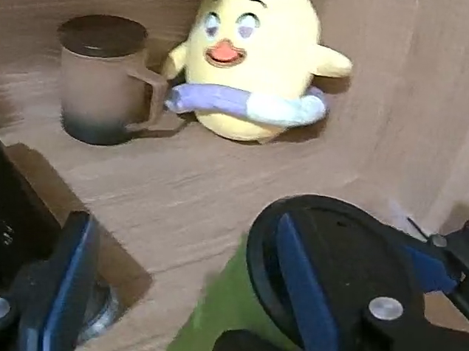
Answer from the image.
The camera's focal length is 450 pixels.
(1) If an ultrasonic sensor beside the lens pinged both, which echo would return last: the lidded mug or the black flask?
Solution: the lidded mug
(2) Which side of the lidded mug would you tap to send it away from the middle of the picture, right or left?
Solution: right
(3) Going straight to the lidded mug from the yellow plush chick, does the wrist move toward the image's left or right side?
Solution: left
(4) For which would a laser rangefinder at the camera measure a shorter light flight time: the black flask or the yellow plush chick?
Solution: the black flask
(5) If the yellow plush chick were nudged slightly to the right in the image, would the gap between it and the black flask in the photo shrink?
Solution: no
(6) If the image were rotated 180 degrees, which side would the black flask be on, right or left?
Solution: right
